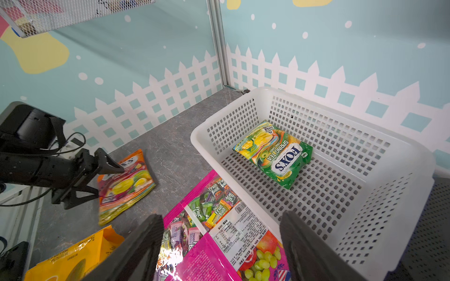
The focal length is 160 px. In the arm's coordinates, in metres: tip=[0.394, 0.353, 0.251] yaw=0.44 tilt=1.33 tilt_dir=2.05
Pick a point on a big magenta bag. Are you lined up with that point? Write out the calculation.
Big magenta bag: at (202, 263)
Going straight down, the gripper lands: below the image
Offset right in the image: about -0.062 m
Offset up in the image: about 0.026 m
Image right, in the arm's axes = (cos(yaw), sin(yaw)) = (cos(0.44), sin(0.44)) = (0.905, 0.426)
Image up, in the arm's axes = (-sin(yaw), cos(yaw)) = (-0.426, 0.905)
Move = offset right * image right + offset up * image up = -0.062 * (0.905, 0.426) + 0.026 * (-0.426, 0.905) = (-0.067, -0.003) m
New position = tip + move = (0.394, 0.353) + (-0.067, -0.003) = (0.327, 0.350) m
Length of the move = sqrt((-0.067)^2 + (-0.003)^2) = 0.067 m
Lined up (within 0.02 m)? 0.067 >= 0.02, so no
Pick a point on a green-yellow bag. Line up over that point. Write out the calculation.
Green-yellow bag: at (275, 153)
Going straight down, the gripper lands: below the image
Offset right in the image: about 0.099 m
Offset up in the image: about 0.231 m
Image right, in the arm's axes = (cos(yaw), sin(yaw)) = (cos(0.44), sin(0.44)) = (0.905, 0.426)
Image up, in the arm's axes = (-sin(yaw), cos(yaw)) = (-0.426, 0.905)
Move = offset right * image right + offset up * image up = 0.099 * (0.905, 0.426) + 0.231 * (-0.426, 0.905) = (-0.009, 0.251) m
New position = tip + move = (0.394, 0.353) + (-0.009, 0.251) = (0.385, 0.604) m
Length of the move = sqrt((-0.009)^2 + 0.251^2) = 0.251 m
Lined up before the move (within 0.02 m)? 0.251 >= 0.02, so no
